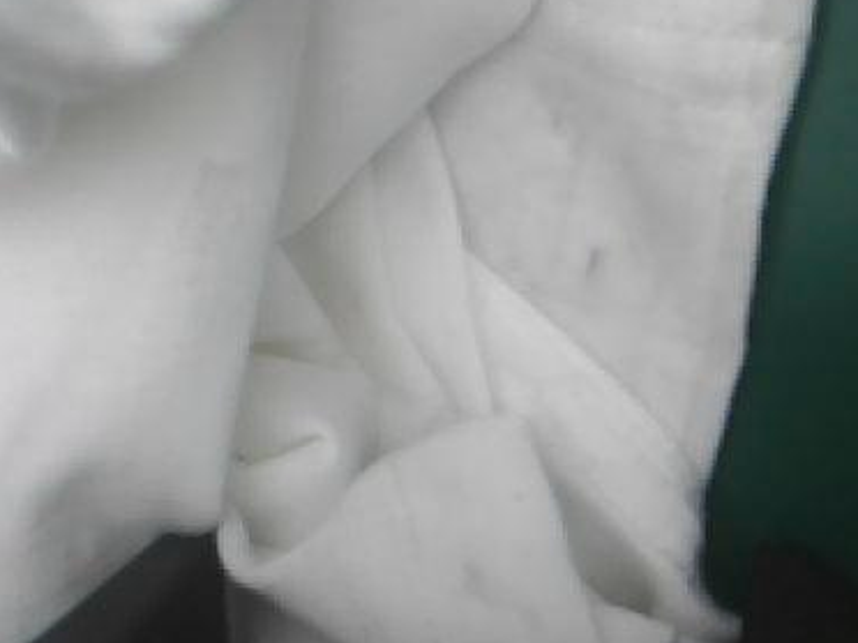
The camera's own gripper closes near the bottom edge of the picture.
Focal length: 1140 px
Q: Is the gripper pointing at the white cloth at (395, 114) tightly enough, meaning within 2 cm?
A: No
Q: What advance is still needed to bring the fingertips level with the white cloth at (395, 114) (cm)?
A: 1.4 cm
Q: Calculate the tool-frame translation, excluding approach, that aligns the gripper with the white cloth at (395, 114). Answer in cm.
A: 0.9 cm left, 5.2 cm up
